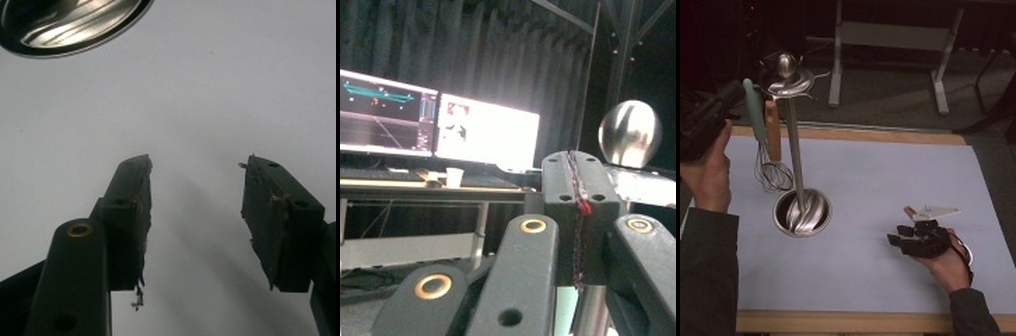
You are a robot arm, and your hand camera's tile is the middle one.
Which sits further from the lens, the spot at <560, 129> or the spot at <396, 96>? the spot at <560, 129>
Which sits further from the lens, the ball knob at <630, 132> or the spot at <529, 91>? the spot at <529, 91>
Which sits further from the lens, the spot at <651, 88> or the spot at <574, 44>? the spot at <574, 44>
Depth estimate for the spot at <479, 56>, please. roughly 2.13 m
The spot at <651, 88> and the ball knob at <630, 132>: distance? roughly 1.46 m
